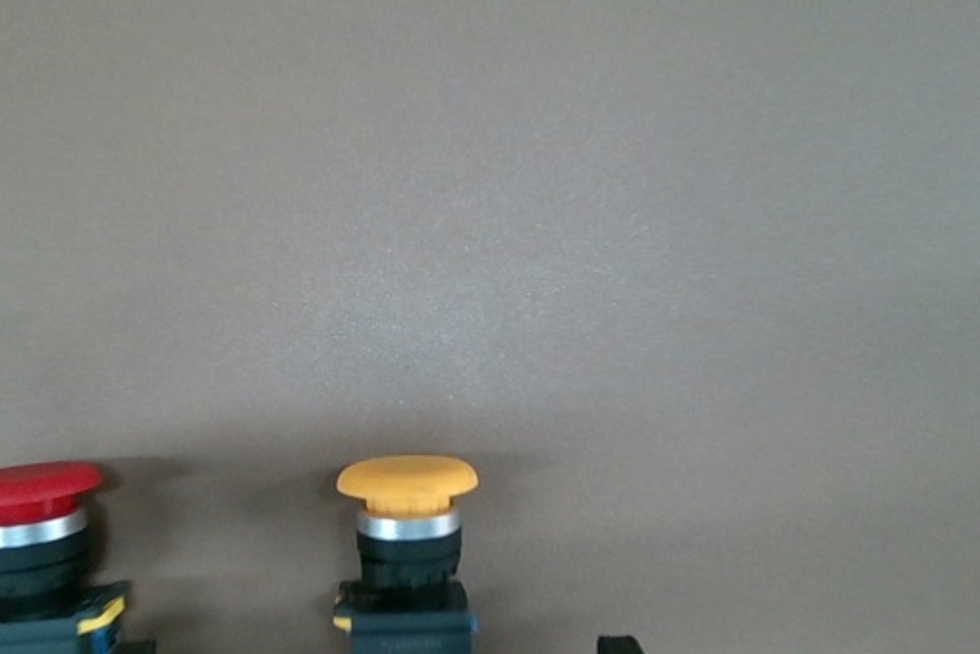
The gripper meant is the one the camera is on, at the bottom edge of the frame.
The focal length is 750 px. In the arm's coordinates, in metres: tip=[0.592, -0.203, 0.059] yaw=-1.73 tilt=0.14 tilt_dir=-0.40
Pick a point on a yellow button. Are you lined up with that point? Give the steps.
Yellow button: pixel (408, 589)
Going straight down, the gripper lands at: (381, 602)
Gap right in the picture ≈ 0.008 m
Gap up in the picture ≈ 0.002 m
Picture right, in the arm's axes = (cos(yaw), sin(yaw)) = (cos(-1.73), sin(-1.73)) = (-0.159, -0.987)
Picture up, in the arm's axes = (-sin(yaw), cos(yaw)) = (0.987, -0.159)
Move = gap right · picture right + gap up · picture up = 0.008 · (-0.159, -0.987) + 0.002 · (0.987, -0.159) = (0.001, -0.008) m
Goal = tip + move = (0.592, -0.203) + (0.001, -0.008) = (0.593, -0.211) m
Length of the move = √(0.001² + (-0.008)²) = 0.008 m
Lined up (within 0.02 m)? 0.008 < 0.02, so yes
